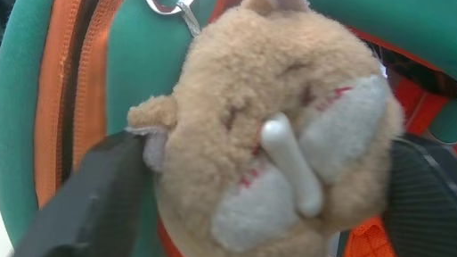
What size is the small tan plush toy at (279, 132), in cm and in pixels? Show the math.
Actual size ~ 6.8 cm
Endpoints: (172, 239), (367, 46)
Size in pixels = sqrt((367 - 172)**2 + (239 - 46)**2) = 274 px
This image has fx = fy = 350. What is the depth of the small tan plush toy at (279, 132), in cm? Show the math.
Distance = focal length * actual size / size in pixels = 350 * 6.8 / 274 = 8.7 cm
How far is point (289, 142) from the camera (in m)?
0.080
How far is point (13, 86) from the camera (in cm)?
10.3
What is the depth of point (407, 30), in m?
0.120
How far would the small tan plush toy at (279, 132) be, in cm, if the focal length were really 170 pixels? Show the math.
Distance = focal length * actual size / size in pixels = 170 * 6.8 / 274 = 4.2 cm
